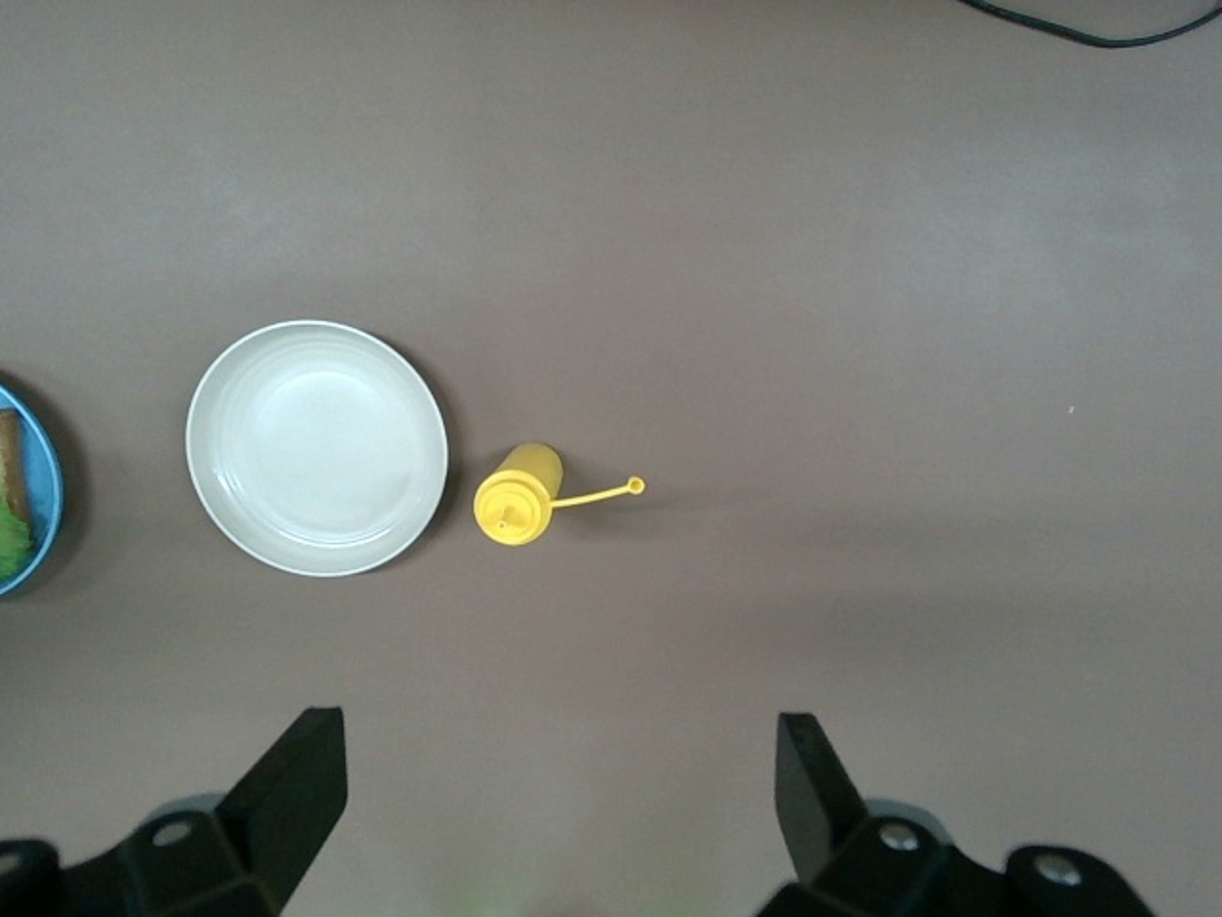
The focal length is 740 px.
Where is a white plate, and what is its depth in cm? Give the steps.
Location: (316, 430)
Opposite edges: (188, 448), (445, 448)
Apparent size = 445 - 188 = 257 px
Actual size ≈ 19.6 cm
Distance = focal length × actual size / apparent size = 740 × 19.6 / 257 = 56.4 cm
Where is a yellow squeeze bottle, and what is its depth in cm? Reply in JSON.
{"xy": [516, 501], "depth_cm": 44.3}
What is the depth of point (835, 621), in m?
0.62
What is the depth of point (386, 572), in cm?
60.5
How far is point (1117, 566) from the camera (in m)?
0.62
